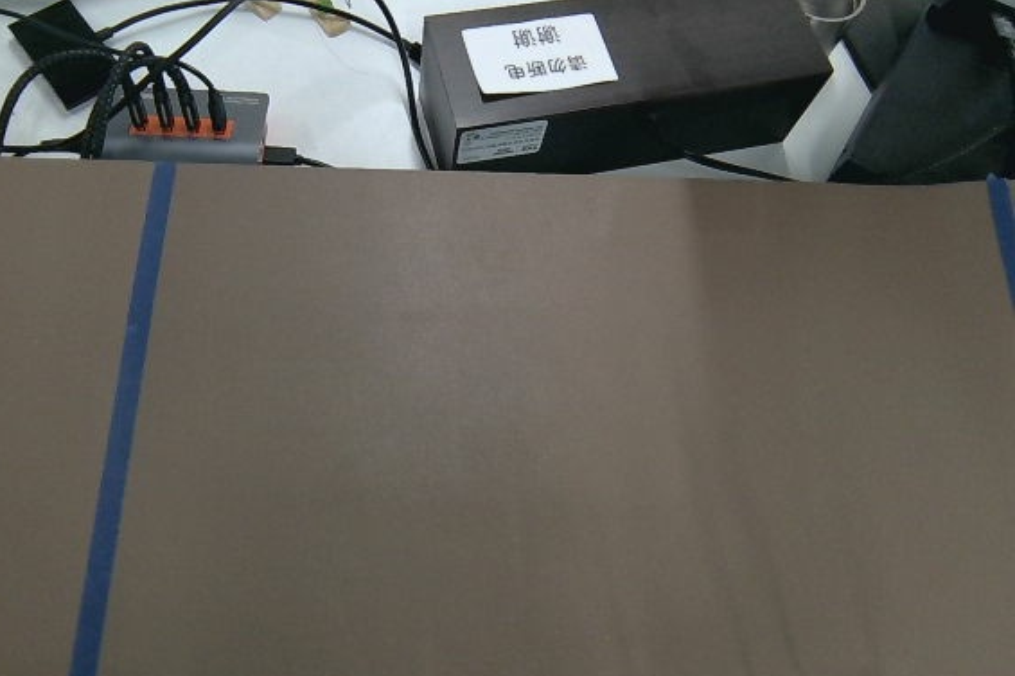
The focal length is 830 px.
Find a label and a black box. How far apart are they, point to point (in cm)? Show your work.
Label: at (550, 54), depth ≈ 47.0 cm
Black box: at (721, 63), depth ≈ 47.8 cm
Offset in the image plane ≈ 9.9 cm
Depth offset = 47.8 - 47.0 = 0.8 cm
Total distance = √(offset in the image plane² + depth offset²) = √(9.9² + 0.8²) = 9.9 cm
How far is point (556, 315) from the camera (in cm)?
37.0
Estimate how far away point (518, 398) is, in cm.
35.4
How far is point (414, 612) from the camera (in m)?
0.32
